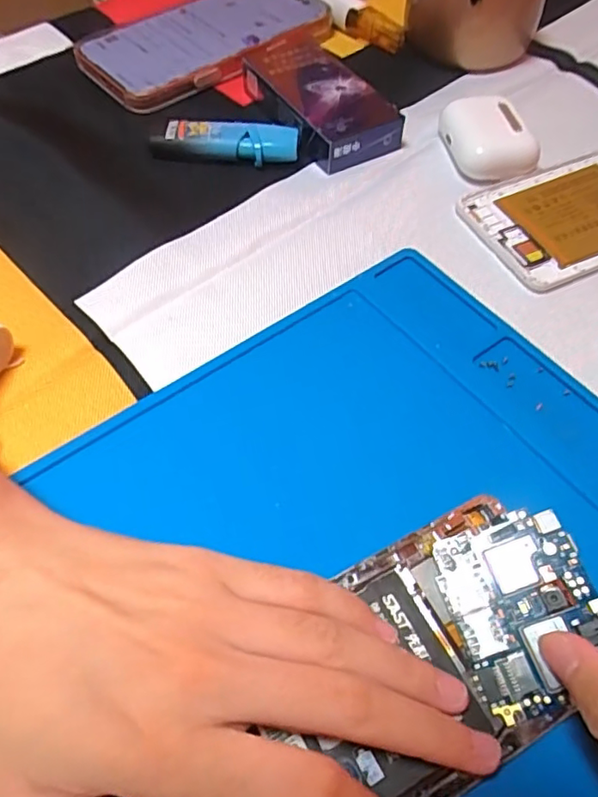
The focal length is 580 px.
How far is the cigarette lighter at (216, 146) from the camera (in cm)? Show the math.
Endpoints: (149, 138), (298, 148)
Physical span ≈ 8.4 cm
Span in pixels = √((298 - 149)² + (148 - 138)²) = 149 px
Distance from the camera = focal length · physical span / span in pixels = 580 · 8.4 / 149 = 32.7 cm
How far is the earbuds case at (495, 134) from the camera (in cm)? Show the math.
Endpoints: (441, 140), (536, 140)
Physical span ≈ 5.4 cm
Span in pixels = 536 - 441 = 95 px
Distance from the camera = focal length · physical span / span in pixels = 580 · 5.4 / 95 = 33.0 cm
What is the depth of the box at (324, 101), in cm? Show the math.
Endpoints: (253, 53), (375, 158)
Physical span ≈ 9.5 cm
Span in pixels = √((375 - 253)² + (158 - 53)²) = 161 px
Distance from the camera = focal length · physical span / span in pixels = 580 · 9.5 / 161 = 34.2 cm
